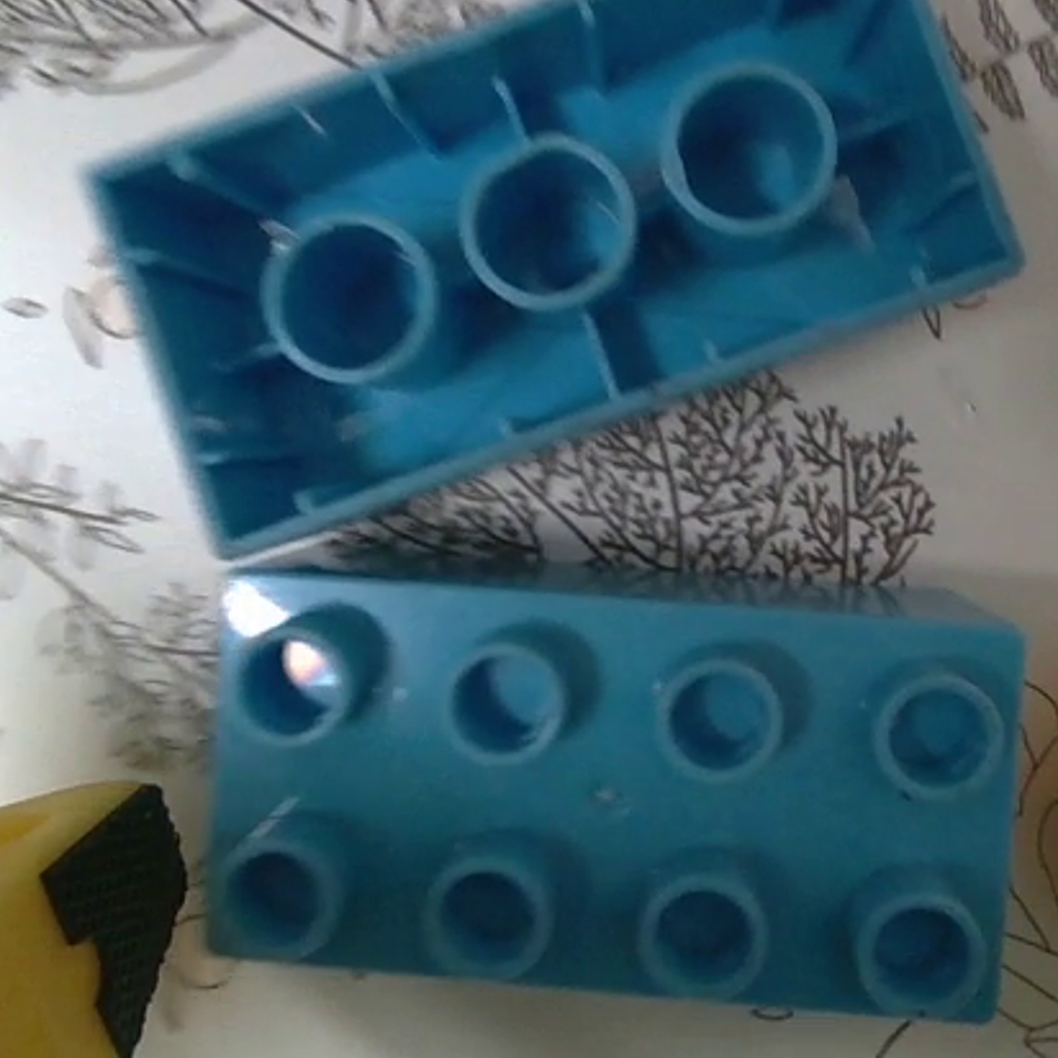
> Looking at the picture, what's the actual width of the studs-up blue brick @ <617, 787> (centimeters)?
3.2
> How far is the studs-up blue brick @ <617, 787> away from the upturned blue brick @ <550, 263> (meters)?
0.045
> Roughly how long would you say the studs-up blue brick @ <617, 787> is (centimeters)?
6.3
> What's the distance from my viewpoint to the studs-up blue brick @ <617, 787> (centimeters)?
8.0
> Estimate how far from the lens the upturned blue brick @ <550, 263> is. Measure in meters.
0.091
